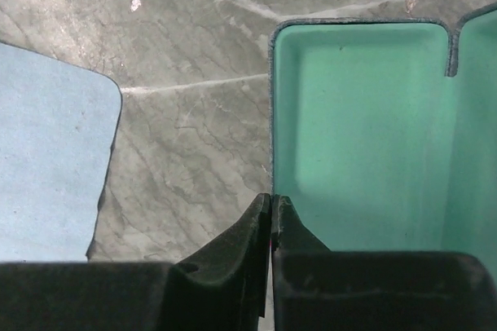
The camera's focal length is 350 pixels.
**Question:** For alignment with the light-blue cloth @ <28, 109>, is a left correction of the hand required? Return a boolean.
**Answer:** true

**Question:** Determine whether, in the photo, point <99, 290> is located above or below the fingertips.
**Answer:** below

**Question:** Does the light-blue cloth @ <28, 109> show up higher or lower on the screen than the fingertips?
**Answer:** higher

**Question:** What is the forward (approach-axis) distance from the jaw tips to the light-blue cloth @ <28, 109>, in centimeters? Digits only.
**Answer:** 3.3

